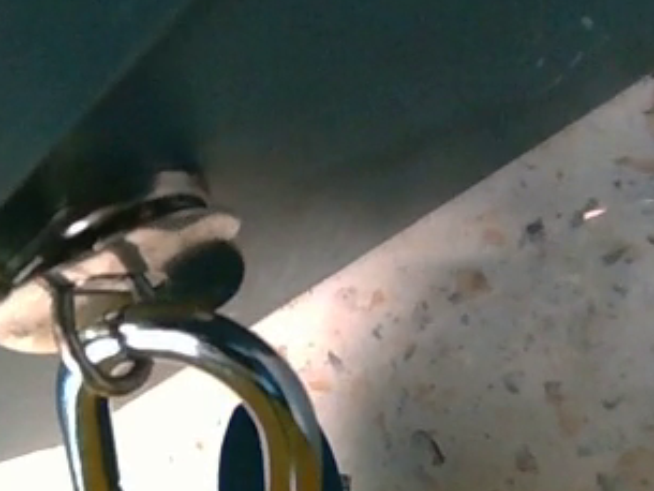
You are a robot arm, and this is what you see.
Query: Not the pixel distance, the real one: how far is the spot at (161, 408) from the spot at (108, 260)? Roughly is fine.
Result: 6 cm
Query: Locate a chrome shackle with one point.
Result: (230, 363)
